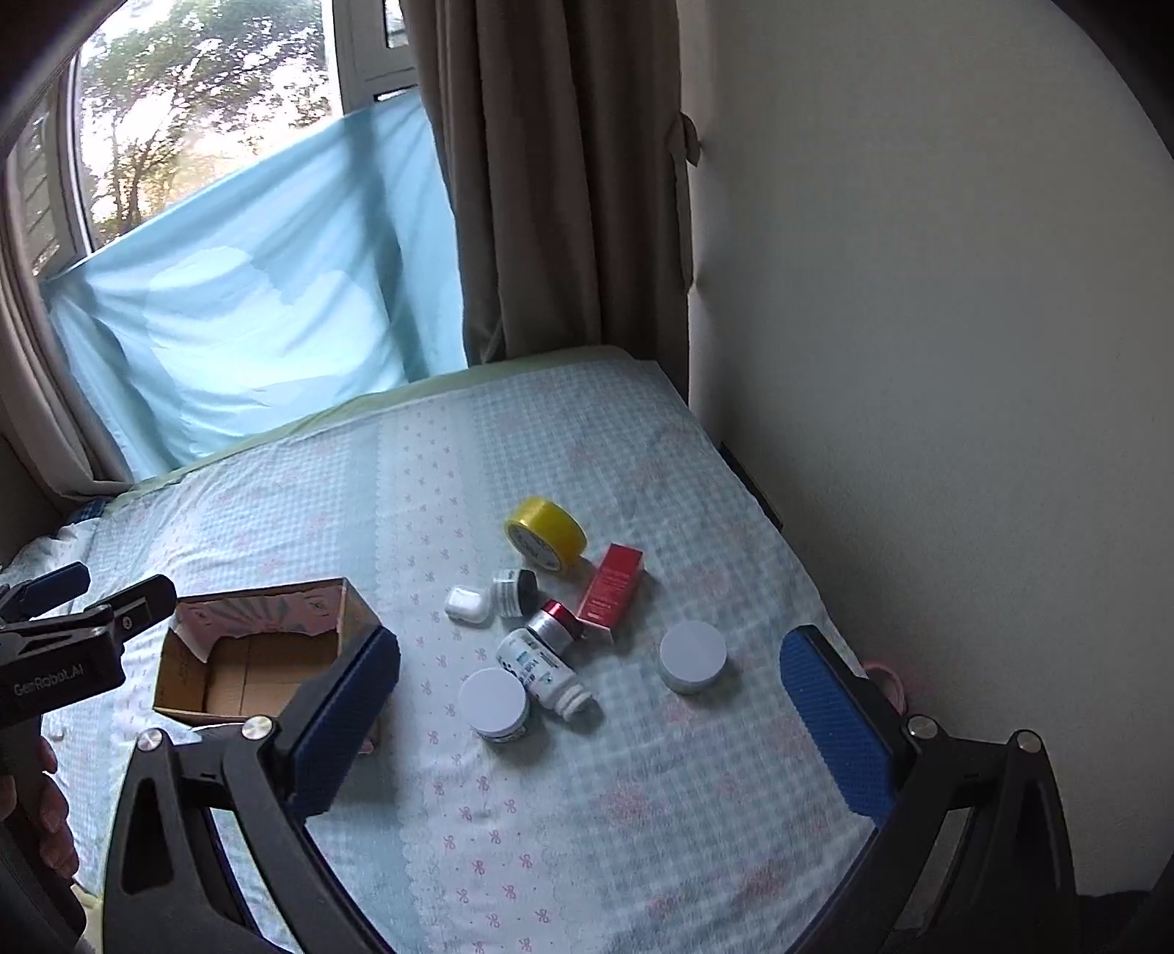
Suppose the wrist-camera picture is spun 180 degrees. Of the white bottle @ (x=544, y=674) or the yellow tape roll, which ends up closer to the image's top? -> The white bottle.
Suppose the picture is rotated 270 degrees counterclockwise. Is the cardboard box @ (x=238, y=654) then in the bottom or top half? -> Top.
